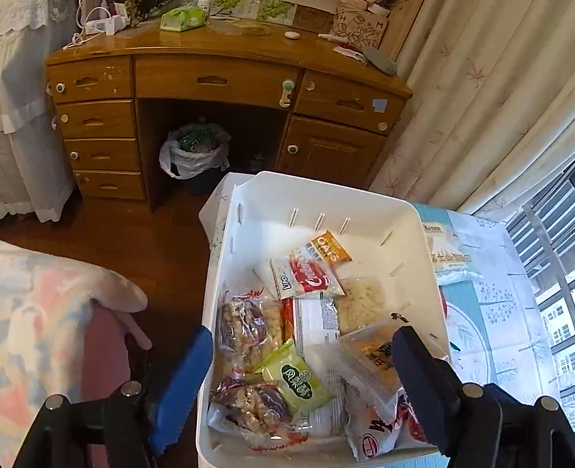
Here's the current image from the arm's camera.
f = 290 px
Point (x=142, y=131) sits 0.89 m from the camera.
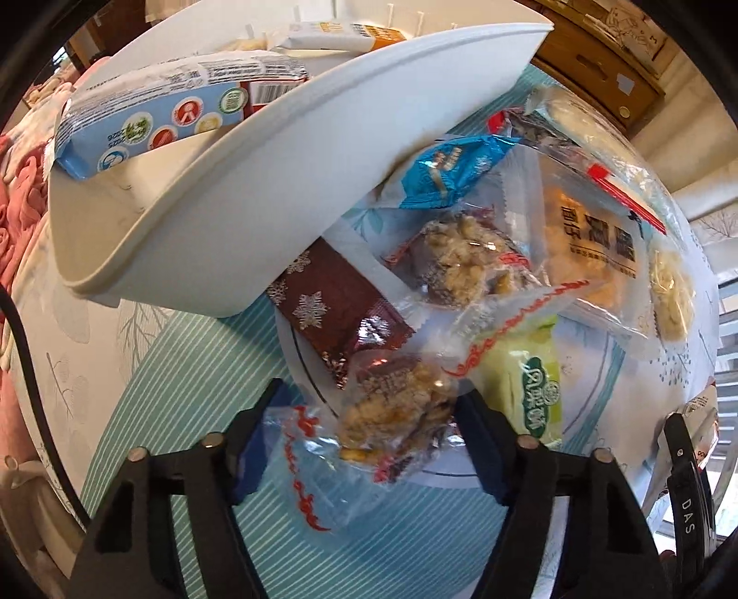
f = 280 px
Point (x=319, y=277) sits 0.12 m from the camera.
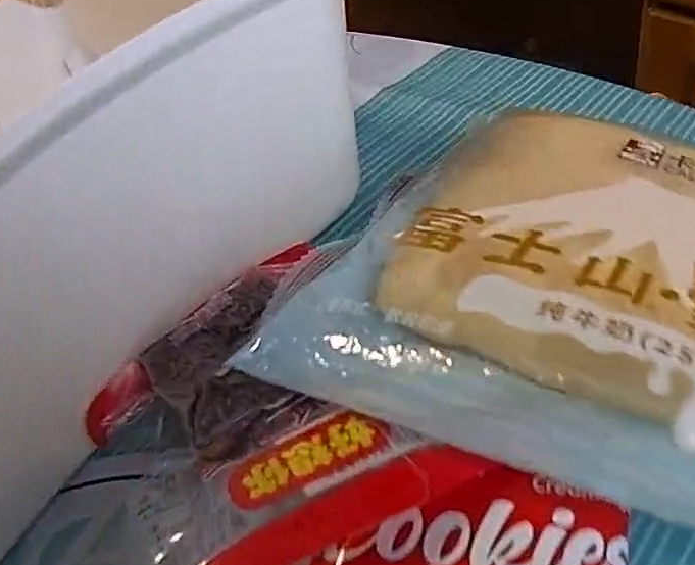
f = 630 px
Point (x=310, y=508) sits 0.11 m from the camera.
